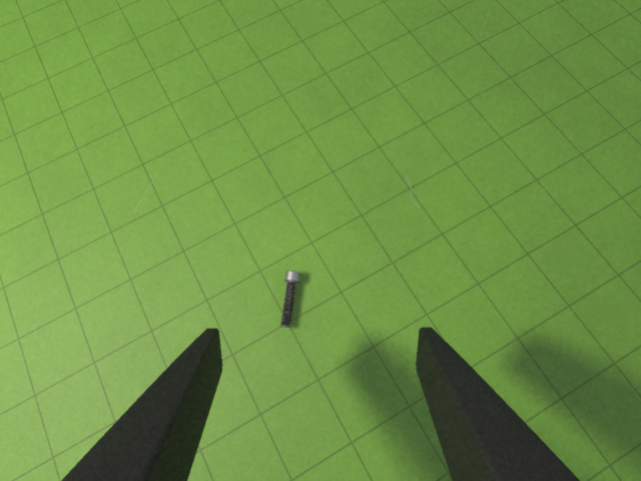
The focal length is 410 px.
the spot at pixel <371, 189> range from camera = 21 cm
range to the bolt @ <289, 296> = 19 cm
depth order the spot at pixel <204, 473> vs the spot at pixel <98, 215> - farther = the spot at pixel <98, 215>
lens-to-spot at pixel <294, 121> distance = 23 cm
